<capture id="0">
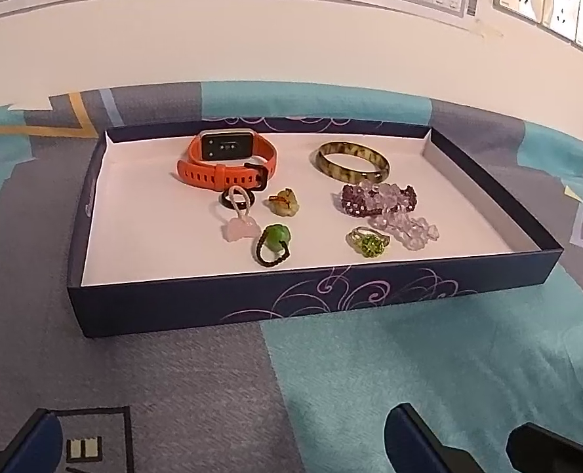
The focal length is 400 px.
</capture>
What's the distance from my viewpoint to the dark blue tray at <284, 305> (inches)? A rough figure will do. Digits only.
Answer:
7
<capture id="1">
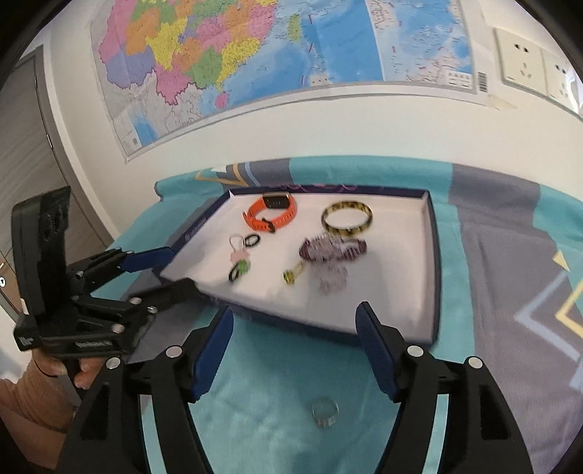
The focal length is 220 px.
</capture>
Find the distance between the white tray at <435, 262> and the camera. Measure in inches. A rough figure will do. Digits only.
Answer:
6
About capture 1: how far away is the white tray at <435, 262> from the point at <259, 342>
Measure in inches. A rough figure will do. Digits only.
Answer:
6
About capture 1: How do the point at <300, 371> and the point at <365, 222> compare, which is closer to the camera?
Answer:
point at <300, 371>
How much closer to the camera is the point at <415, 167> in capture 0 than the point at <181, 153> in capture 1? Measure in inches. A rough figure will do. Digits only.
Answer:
4
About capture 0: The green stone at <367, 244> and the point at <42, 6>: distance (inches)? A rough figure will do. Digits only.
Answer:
14
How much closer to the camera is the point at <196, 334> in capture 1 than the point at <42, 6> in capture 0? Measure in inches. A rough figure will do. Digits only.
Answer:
7
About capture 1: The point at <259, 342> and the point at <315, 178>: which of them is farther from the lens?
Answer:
point at <315, 178>
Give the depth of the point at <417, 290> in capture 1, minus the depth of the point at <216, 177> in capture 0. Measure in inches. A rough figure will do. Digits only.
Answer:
-4
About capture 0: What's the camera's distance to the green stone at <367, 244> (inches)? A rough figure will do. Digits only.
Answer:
9
